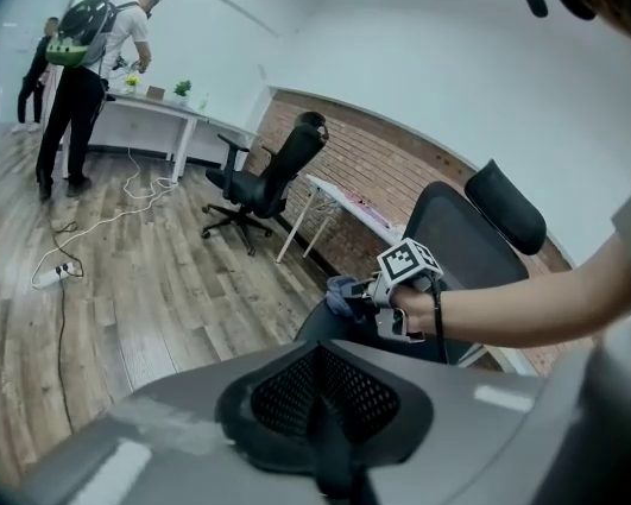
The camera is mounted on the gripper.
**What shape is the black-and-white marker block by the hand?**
A cube

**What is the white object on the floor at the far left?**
A power strip

**How far does the cloth near (338, 297) lie from the point of view of this shot? Measure in meters. Answer in JSON.**
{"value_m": 0.365}

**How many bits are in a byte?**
Eight

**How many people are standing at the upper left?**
Two

